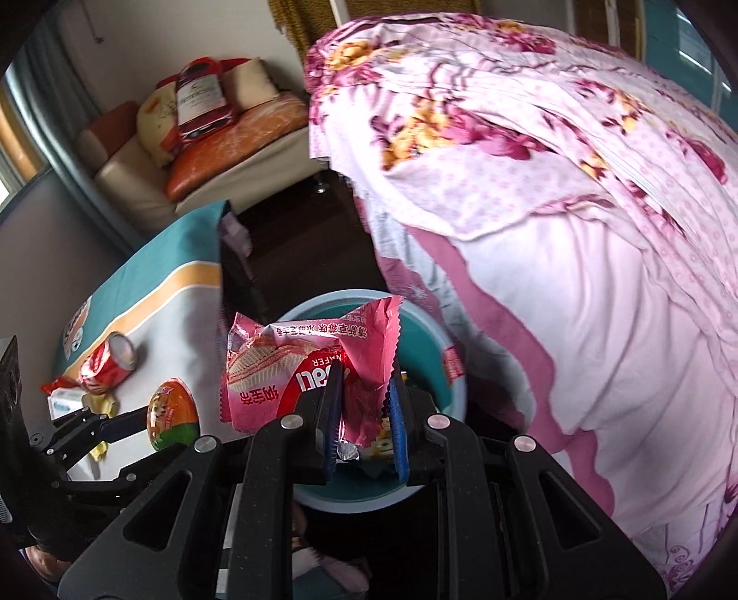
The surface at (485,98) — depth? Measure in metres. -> 0.212 meters
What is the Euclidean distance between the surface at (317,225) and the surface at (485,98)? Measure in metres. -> 0.992 meters
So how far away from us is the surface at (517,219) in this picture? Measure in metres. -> 0.181 meters
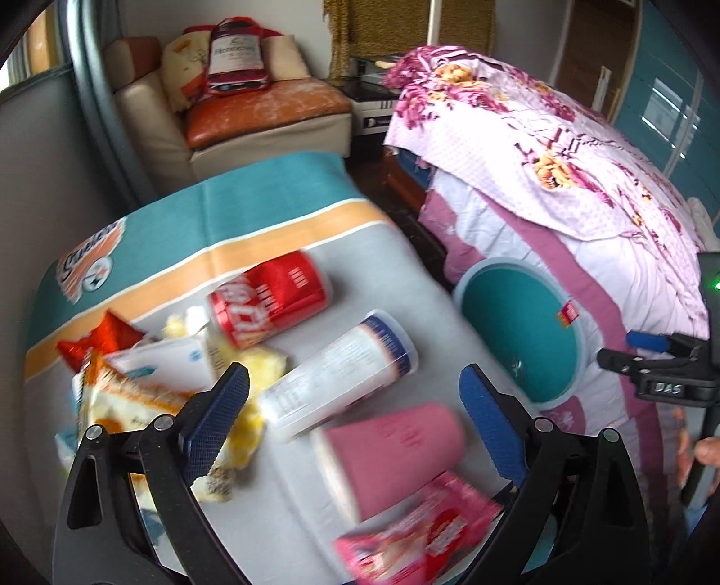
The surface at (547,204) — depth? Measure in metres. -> 0.358 meters
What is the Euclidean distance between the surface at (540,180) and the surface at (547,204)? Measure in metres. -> 0.046 meters
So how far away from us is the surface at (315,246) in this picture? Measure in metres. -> 0.303 meters
